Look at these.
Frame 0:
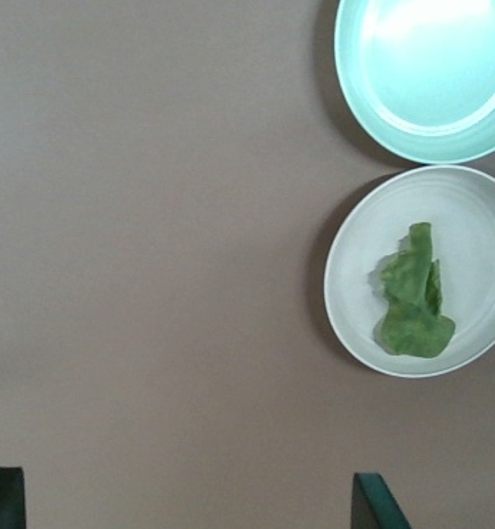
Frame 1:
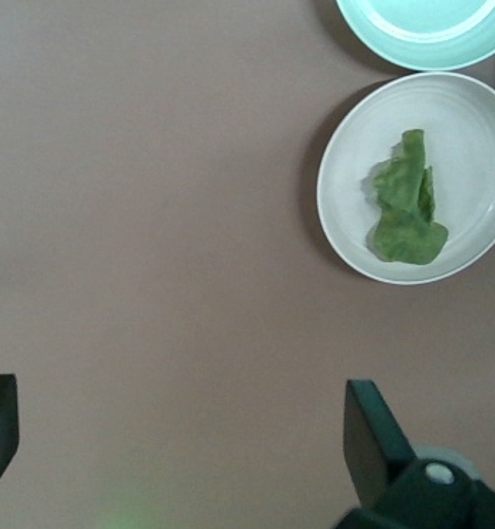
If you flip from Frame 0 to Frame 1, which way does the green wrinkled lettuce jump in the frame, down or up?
Up
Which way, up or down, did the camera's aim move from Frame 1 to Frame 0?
Up
